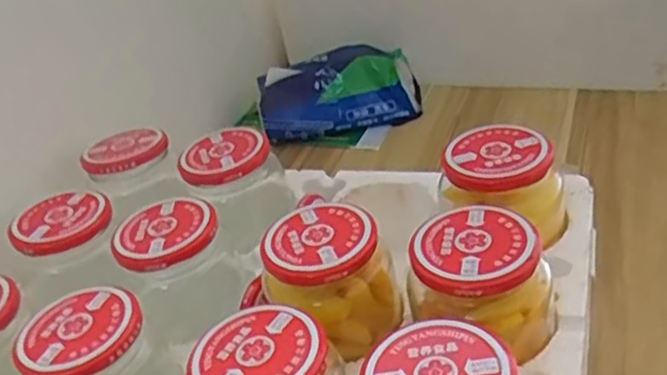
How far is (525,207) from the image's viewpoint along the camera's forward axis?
45.6 cm

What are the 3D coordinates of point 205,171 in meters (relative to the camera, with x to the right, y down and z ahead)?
(-0.096, -0.012, 0.517)

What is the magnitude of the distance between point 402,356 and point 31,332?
8.57 inches

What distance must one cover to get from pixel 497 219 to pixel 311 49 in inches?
25.87

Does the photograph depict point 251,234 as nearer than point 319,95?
Yes

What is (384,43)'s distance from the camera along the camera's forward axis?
3.125 ft

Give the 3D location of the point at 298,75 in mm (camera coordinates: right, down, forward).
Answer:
(-40, -128, 785)

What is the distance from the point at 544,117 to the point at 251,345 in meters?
0.537

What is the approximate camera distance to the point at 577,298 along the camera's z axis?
0.417m

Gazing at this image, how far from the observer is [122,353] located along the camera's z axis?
15.12 inches

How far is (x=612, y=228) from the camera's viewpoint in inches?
22.94

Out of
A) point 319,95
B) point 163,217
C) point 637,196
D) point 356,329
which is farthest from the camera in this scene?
point 319,95

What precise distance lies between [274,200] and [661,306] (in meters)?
0.303

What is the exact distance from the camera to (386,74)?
77.1 cm

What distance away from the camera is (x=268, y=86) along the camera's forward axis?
78.1 cm

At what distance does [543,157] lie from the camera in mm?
441

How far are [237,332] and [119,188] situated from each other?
244 millimetres

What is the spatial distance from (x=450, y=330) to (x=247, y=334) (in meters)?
0.105

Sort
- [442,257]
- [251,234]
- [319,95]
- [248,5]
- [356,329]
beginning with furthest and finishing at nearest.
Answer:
1. [248,5]
2. [319,95]
3. [251,234]
4. [356,329]
5. [442,257]

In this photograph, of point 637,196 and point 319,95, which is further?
point 319,95

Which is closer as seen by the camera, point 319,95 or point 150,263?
point 150,263

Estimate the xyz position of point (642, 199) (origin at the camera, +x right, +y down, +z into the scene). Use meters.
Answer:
(0.266, 0.010, 0.597)

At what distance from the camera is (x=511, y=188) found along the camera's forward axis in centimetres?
44.2
